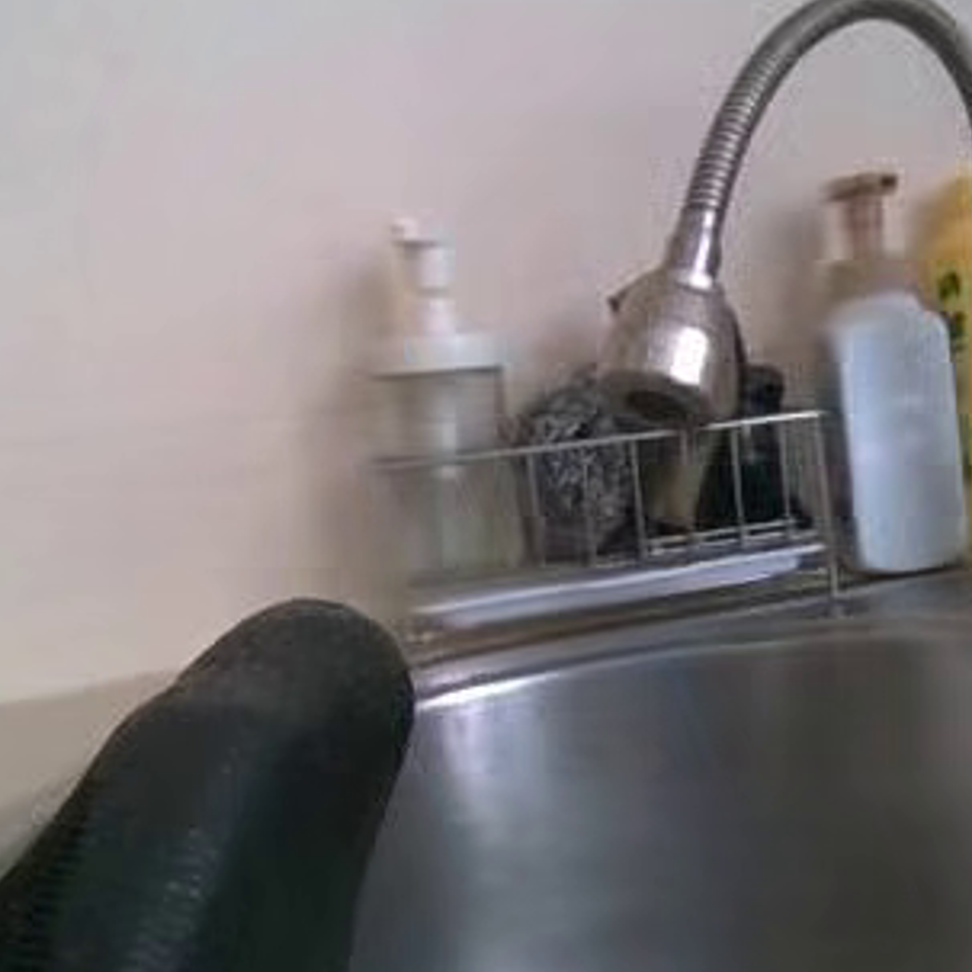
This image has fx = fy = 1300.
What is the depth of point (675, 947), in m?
0.516
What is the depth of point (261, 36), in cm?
56.9
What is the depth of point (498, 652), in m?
0.534
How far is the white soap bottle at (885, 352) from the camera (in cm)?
60.2
